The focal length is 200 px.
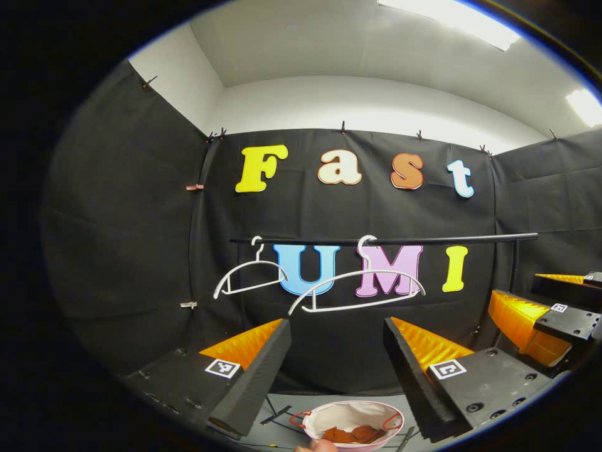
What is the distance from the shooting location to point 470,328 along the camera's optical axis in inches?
30.36

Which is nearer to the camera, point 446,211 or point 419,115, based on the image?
point 446,211

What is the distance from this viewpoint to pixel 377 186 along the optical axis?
1.011 meters

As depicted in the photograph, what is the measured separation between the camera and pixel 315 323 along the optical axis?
0.924m

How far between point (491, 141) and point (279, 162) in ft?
5.621

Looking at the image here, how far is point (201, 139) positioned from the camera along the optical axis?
1125 millimetres

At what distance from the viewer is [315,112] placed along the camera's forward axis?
1.236 meters

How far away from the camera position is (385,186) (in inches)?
39.52

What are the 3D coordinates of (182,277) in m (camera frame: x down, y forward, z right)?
(0.309, 0.939, -0.674)

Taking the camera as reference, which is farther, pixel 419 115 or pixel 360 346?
pixel 419 115

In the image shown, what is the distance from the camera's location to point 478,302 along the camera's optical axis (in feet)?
2.578

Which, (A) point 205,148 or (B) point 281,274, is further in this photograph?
(A) point 205,148

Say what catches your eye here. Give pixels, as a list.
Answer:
- brown garment (351,435)
- black rail (451,240)
- white laundry hamper (317,415)

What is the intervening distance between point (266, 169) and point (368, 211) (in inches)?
24.64

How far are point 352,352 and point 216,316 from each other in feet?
2.636

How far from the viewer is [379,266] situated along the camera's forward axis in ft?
3.063

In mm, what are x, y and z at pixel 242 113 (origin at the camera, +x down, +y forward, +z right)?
(-996, 1322, -508)

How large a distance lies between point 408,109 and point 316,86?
0.791 metres
